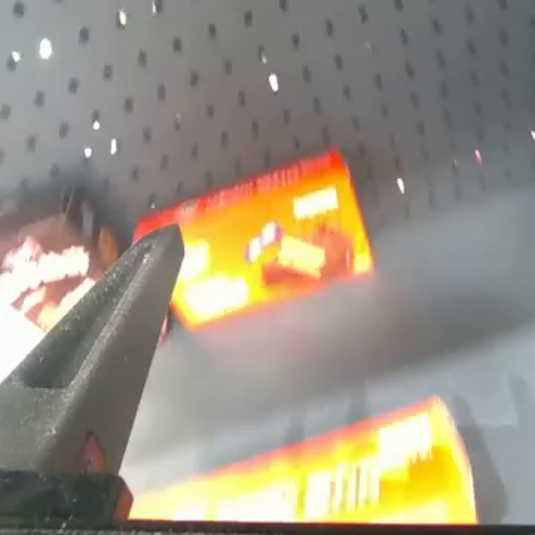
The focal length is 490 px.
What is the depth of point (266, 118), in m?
0.360
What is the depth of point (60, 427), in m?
0.069
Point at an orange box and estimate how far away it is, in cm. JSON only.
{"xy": [275, 229], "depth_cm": 37.9}
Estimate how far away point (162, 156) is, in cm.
36.1
